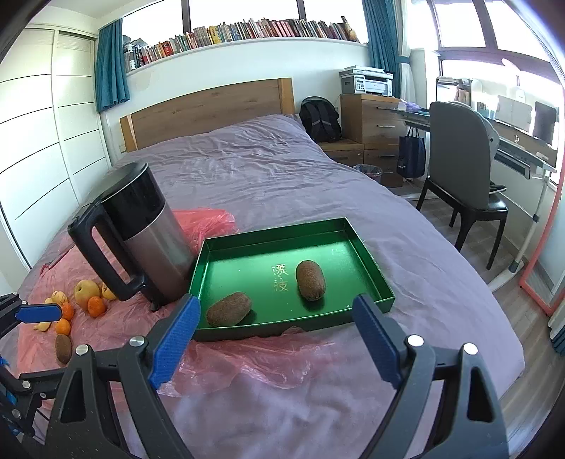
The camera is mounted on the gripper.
Okay, so there's the red plastic bag @ (283, 361). Is the green tray @ (256, 263) closer to the camera than that, or farther? farther
Toward the green tray @ (256, 263), how far does the brown kiwi @ (310, 279) need to go in each camera direction: left/right, up/down, forward/back? left: 3.5 inches, up: 0.5 inches and forward: 3.6 inches
Is the brown kiwi broader than 4 inches? True or false? false
If the robot picked up the green tray @ (256, 263) and carried it over to the red plastic bag @ (283, 361), would it move up or down in the image? down
